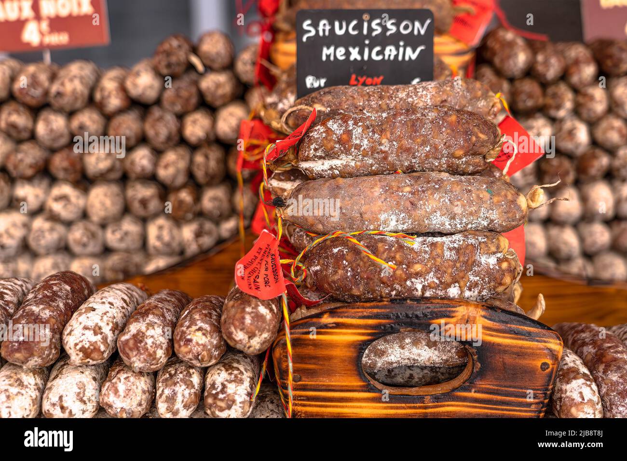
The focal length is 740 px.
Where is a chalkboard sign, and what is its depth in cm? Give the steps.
Location: (363, 47)
Endpoints: (297, 52), (432, 43)
Apparent size = sqrt((432 - 297)**2 + (52 - 43)**2) = 135 px
Real size ~ 13.7 cm
Depth = focal length * real size / apparent size = 740 * 13.7 / 135 = 75.1 cm
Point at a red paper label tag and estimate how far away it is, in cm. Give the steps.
Location: (261, 269)
Endpoints: (258, 297), (265, 230)
Apparent size = sqrt((265 - 258)**2 + (297 - 230)**2) = 67 px
Real size ~ 5.5 cm
Depth = focal length * real size / apparent size = 740 * 5.5 / 67 = 60.7 cm
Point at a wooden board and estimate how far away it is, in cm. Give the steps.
Location: (453, 397)
Endpoints: (275, 362), (556, 364)
Apparent size = sqrt((556 - 275)**2 + (364 - 362)**2) = 281 px
Real size ~ 22.5 cm
Depth = focal length * real size / apparent size = 740 * 22.5 / 281 = 59.3 cm
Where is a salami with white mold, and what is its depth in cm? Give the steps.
Location: (100, 323)
Endpoints: (69, 360), (133, 285)
Apparent size = sqrt((133 - 69)**2 + (360 - 285)**2) = 99 px
Real size ~ 8.3 cm
Depth = focal length * real size / apparent size = 740 * 8.3 / 99 = 62.0 cm
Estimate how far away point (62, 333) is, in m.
0.617
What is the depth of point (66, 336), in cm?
60.6
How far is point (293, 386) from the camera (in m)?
0.599
